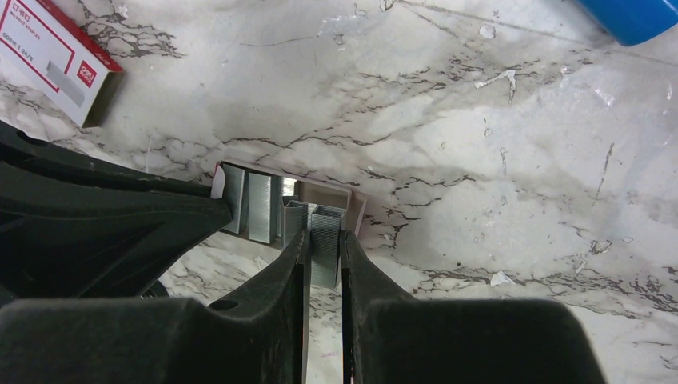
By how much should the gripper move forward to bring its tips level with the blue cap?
0.027 meters
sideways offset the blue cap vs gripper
right by 0.096 meters
